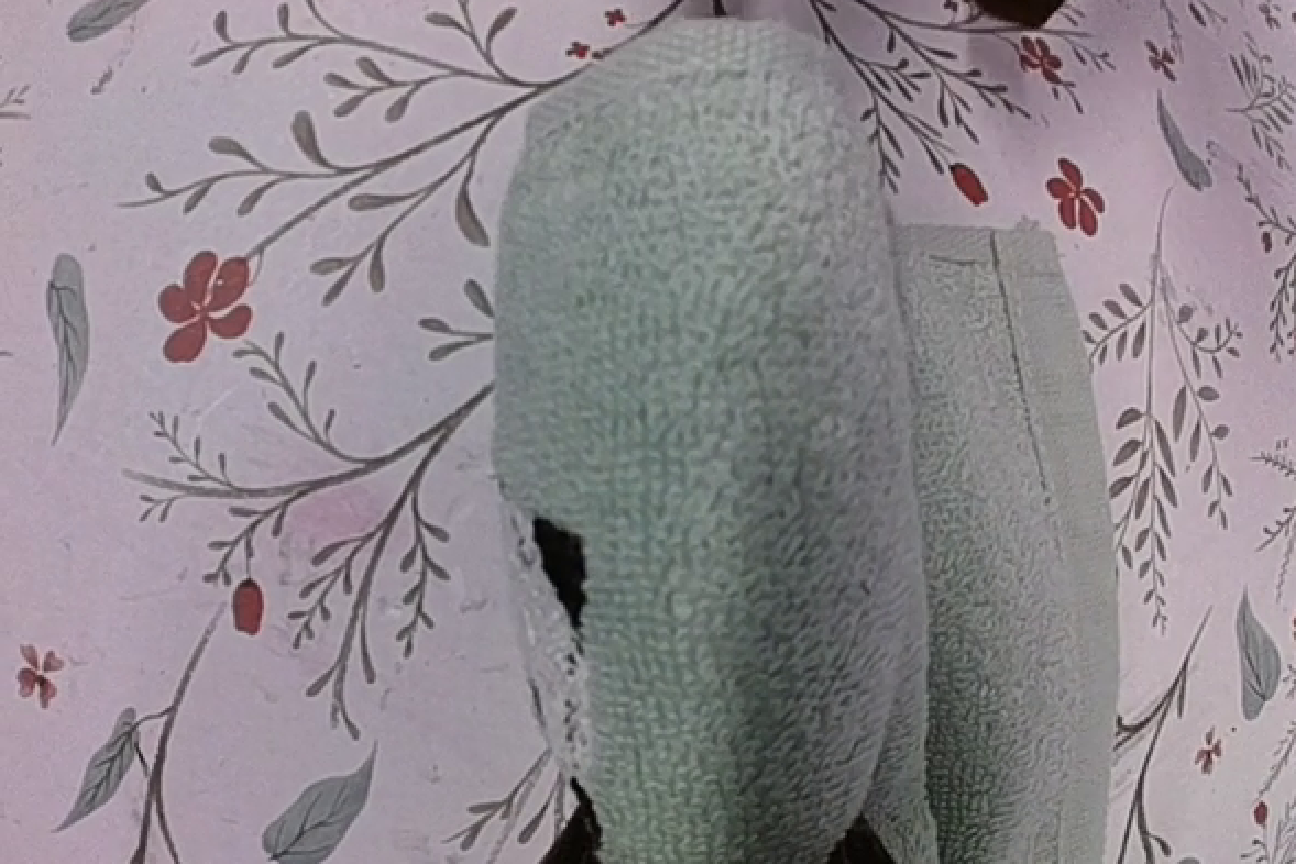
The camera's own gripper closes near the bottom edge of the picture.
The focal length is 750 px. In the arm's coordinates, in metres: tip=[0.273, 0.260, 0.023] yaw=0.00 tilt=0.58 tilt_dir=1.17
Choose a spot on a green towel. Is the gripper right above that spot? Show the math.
Green towel: pixel (714, 449)
Where the gripper would land: (715, 829)
Gap right in the image ≈ -0.008 m
Gap up in the image ≈ 0.049 m
Image right, in the arm's axes = (cos(yaw), sin(yaw)) = (cos(0.00), sin(0.00)) = (1.000, 0.000)
Image up, in the arm's axes = (-sin(yaw), cos(yaw)) = (0.000, 1.000)
Move = gap right × image right + gap up × image up = -0.008 × (1.000, 0.000) + 0.049 × (0.000, 1.000) = (-0.008, 0.049) m
Target = tip + move = (0.273, 0.260) + (-0.008, 0.049) = (0.265, 0.309) m
Length of the move = √((-0.008)² + 0.049²) = 0.050 m
Lined up (within 0.02 m)? 0.050 ≥ 0.02, so no
